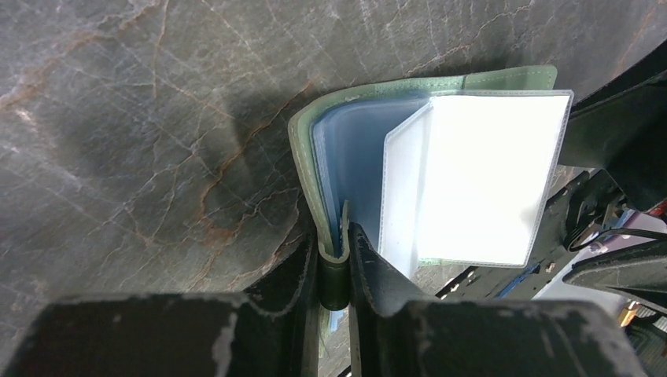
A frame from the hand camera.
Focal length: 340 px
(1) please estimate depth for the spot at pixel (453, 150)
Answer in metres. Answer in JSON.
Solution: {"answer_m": 0.157}
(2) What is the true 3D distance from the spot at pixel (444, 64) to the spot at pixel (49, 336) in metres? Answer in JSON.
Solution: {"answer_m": 0.161}
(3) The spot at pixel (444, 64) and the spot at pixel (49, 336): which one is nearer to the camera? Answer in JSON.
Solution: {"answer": "spot at pixel (49, 336)"}
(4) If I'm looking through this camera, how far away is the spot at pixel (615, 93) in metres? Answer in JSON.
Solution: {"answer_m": 0.177}
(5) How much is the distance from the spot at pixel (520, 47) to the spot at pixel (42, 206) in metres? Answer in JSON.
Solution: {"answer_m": 0.214}
